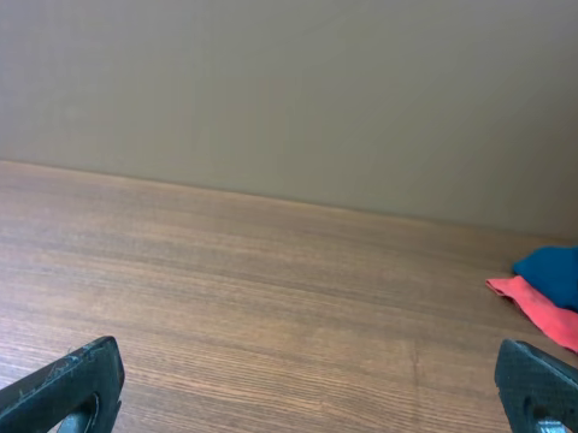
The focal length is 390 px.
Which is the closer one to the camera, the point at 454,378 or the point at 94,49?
the point at 454,378

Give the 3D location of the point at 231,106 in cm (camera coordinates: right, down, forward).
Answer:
(-8.1, -15.8, 56.8)

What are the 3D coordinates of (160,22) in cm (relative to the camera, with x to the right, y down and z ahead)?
(-17.1, -26.1, 53.5)

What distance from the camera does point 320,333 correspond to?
14.17 inches

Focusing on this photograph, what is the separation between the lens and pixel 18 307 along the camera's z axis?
1.223 feet

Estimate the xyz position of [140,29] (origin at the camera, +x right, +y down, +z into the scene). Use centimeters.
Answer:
(-20.2, -25.6, 54.6)

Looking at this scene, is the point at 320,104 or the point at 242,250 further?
the point at 320,104

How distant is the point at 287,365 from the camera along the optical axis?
326 mm

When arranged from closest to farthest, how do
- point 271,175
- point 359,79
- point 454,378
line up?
point 454,378, point 359,79, point 271,175

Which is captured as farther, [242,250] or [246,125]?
[246,125]

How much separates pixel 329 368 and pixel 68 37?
1.871ft

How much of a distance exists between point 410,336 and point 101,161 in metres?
0.548

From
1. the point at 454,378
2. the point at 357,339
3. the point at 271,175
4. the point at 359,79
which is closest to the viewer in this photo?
the point at 454,378

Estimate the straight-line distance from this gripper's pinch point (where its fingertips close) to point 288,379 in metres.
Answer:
0.238

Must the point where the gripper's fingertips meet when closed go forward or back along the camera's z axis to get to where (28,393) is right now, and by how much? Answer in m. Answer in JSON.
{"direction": "back", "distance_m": 0.026}

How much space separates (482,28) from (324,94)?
21.1 cm

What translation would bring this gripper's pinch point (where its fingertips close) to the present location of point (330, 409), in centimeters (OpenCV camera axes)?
(2.4, 11.0, 19.5)

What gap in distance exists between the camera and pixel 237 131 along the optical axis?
58.4 centimetres

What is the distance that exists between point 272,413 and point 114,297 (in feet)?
0.655

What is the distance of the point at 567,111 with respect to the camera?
1.569ft

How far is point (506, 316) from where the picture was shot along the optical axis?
0.396 meters

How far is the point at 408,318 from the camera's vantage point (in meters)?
0.387

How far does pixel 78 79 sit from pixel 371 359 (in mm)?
567

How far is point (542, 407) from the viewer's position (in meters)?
0.075

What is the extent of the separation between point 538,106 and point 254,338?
45.6 cm

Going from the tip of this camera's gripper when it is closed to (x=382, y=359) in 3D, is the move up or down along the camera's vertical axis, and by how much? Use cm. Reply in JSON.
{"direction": "down", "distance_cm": 9.0}

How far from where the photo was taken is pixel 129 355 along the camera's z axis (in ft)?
1.073
